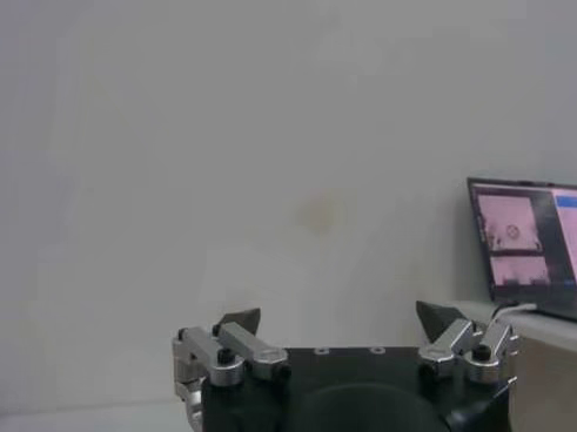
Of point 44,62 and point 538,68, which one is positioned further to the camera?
point 538,68

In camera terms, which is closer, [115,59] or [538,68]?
[115,59]

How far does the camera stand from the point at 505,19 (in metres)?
0.87

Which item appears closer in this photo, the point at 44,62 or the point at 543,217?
the point at 44,62

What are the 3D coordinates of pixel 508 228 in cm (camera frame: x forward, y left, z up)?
(75.9, -45.4, -2.5)

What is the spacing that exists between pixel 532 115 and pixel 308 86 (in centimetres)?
54.7

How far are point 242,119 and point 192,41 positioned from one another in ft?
0.55

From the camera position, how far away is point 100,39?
0.71 meters

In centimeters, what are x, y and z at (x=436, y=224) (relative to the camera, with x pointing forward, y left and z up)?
(80.1, -31.6, -1.9)

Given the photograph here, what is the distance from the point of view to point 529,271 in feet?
2.39

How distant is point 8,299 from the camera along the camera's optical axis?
2.150 feet

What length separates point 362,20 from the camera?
0.80m

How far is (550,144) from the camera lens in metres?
0.87

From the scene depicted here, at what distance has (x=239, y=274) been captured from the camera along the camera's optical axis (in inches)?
28.21

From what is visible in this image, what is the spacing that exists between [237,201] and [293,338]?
0.28 meters

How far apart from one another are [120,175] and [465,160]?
2.283ft

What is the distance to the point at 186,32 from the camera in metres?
0.73

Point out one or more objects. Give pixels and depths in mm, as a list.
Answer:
- laptop (555, 247): 765 mm
